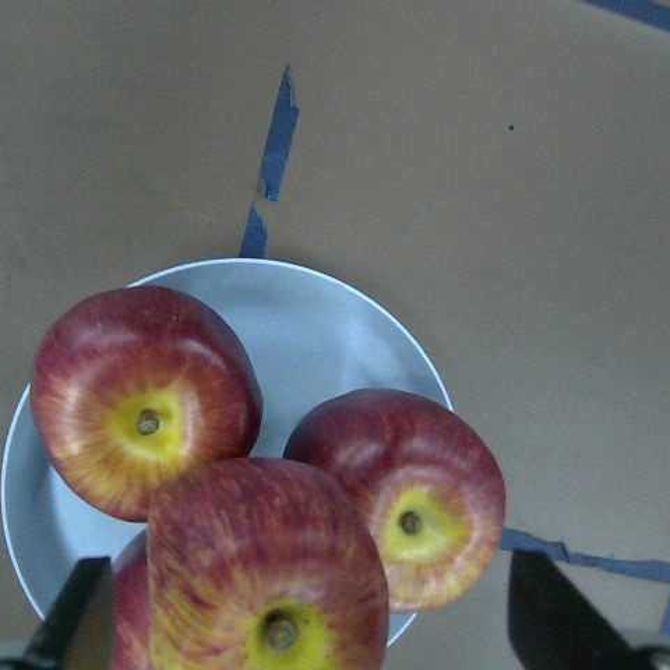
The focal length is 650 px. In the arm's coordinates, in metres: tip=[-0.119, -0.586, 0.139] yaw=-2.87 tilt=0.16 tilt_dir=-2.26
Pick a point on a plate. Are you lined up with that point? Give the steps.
Plate: at (341, 327)
Going straight down, the gripper lands at: (307, 570)
Gap right in the image ≈ 0.035 m
Gap up in the image ≈ 0.060 m
Image right, in the arm's axes = (cos(yaw), sin(yaw)) = (cos(-2.87), sin(-2.87)) = (-0.963, -0.268)
Image up, in the arm's axes = (-sin(yaw), cos(yaw)) = (0.268, -0.963)
Move = gap right × image right + gap up × image up = 0.035 × (-0.963, -0.268) + 0.060 × (0.268, -0.963) = (-0.018, -0.067) m
New position = tip + move = (-0.119, -0.586) + (-0.018, -0.067) = (-0.137, -0.653) m
Distance to move = √((-0.018)² + (-0.067)²) = 0.069 m
Lined up (within 0.02 m)? 0.069 ≥ 0.02, so no
